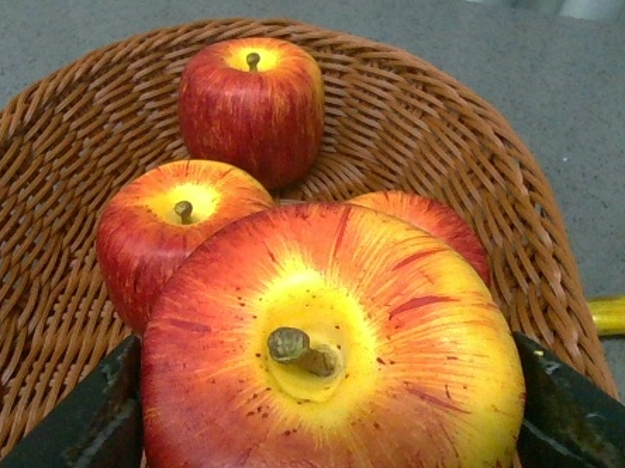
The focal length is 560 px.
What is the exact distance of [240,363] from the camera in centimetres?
8.4

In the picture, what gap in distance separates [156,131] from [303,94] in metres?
0.096

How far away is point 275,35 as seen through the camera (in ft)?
0.976

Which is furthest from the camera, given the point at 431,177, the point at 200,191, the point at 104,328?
the point at 431,177

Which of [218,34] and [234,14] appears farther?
[234,14]

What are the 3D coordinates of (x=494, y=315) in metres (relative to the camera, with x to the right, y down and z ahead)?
(0.028, 0.013, 0.090)

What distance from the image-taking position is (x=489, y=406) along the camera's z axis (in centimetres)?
8.1

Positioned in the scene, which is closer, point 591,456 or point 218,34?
point 591,456

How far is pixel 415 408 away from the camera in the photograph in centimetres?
8.0

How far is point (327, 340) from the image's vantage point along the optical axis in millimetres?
87

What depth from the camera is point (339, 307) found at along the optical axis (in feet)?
0.293

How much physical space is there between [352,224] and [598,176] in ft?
0.993

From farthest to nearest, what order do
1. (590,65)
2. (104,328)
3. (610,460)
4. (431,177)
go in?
(590,65), (431,177), (104,328), (610,460)

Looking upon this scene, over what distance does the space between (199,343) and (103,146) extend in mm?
220

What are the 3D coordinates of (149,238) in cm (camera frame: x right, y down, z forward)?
(-5.5, 0.1, 18.5)

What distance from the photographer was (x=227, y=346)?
0.085 m

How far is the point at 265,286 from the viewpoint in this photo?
9.1 cm

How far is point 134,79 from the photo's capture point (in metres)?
0.286

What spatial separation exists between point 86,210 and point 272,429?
219mm

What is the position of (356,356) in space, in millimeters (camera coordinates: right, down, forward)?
(6, 18, 85)

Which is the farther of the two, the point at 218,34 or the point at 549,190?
the point at 218,34

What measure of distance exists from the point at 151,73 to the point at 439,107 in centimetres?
15.0

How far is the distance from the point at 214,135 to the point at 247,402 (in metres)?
0.181
